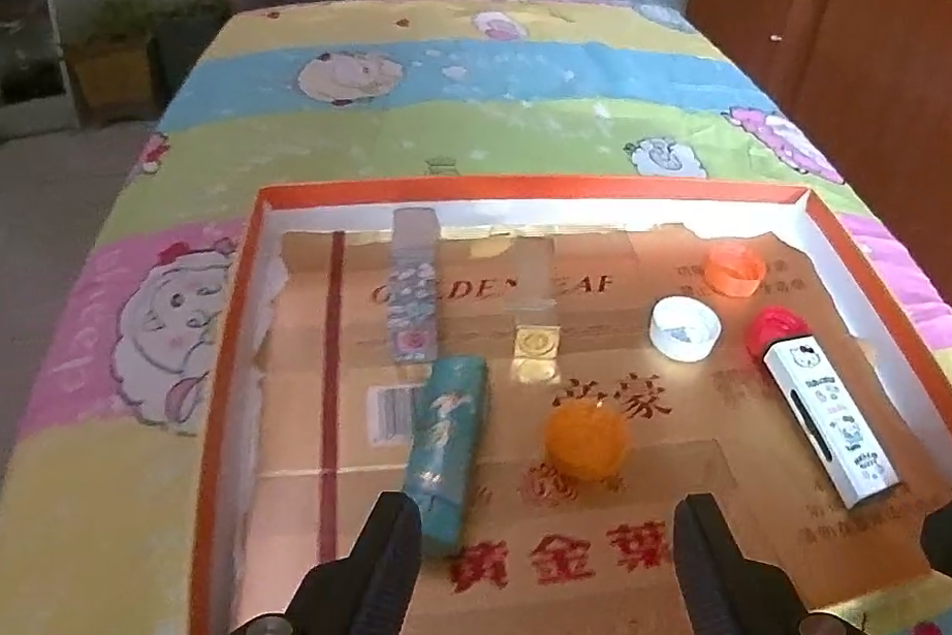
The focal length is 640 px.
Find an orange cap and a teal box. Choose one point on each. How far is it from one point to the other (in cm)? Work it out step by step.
Orange cap: pixel (584, 442), depth ≈ 22.6 cm
Teal box: pixel (448, 450), depth ≈ 21.1 cm
Difference across the image ≈ 4.7 cm
Depth difference = 22.6 − 21.1 = 1.5 cm
Straight-line distance = √(difference across the image² + depth difference²) = √(4.7² + 1.5²) = 4.9 cm
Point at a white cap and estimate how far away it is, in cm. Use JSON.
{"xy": [686, 327], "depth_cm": 27.4}
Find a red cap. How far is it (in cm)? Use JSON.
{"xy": [774, 324], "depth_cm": 28.5}
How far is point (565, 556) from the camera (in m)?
0.201
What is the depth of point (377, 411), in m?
0.237
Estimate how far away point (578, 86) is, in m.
0.462
